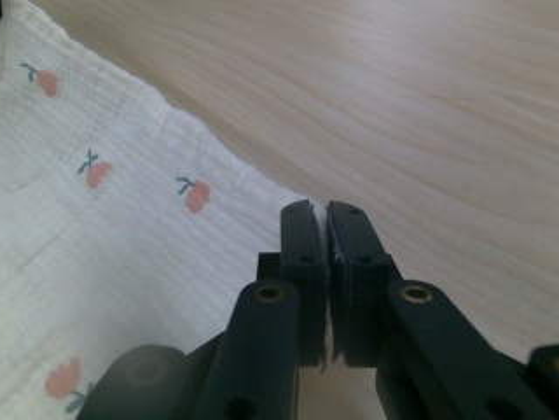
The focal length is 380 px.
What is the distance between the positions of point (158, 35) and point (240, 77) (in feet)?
0.307

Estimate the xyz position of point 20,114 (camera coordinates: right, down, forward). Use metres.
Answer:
(-0.165, -0.061, 0.242)

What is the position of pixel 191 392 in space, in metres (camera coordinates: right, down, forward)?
(-0.013, 0.026, 0.054)

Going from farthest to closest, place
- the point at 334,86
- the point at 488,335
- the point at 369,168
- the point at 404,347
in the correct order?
the point at 334,86 > the point at 369,168 > the point at 488,335 > the point at 404,347

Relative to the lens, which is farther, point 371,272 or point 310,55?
point 310,55

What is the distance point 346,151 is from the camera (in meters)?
0.190

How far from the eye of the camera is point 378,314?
77mm

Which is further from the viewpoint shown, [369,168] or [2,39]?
[2,39]

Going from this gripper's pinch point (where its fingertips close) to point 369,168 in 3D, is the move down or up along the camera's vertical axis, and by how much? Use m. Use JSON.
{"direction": "up", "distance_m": 0.028}

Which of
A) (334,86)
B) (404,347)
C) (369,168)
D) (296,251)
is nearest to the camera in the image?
(404,347)

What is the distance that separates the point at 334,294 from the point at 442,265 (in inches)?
3.25

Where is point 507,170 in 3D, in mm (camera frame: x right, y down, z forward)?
(101, -17, 166)

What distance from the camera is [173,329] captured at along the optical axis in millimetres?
151

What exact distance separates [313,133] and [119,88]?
111 millimetres

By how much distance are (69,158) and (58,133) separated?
0.84 inches

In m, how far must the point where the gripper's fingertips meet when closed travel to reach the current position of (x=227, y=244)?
0.067

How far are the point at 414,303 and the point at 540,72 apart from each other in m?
0.187

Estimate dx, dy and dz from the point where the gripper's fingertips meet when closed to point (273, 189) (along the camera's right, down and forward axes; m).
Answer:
(-0.013, -0.017, 0.057)

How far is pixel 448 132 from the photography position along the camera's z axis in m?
0.184

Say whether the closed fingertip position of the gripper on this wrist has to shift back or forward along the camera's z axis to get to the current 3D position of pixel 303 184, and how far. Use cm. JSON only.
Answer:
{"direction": "forward", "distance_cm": 7.2}

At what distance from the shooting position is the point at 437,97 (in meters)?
0.197

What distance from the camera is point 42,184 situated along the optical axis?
215 mm

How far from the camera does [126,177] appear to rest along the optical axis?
0.199m

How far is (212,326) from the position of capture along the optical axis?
0.147m

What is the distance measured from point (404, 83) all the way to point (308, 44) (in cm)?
7.1

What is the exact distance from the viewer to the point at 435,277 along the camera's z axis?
5.82 inches

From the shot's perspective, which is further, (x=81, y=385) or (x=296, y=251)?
(x=81, y=385)
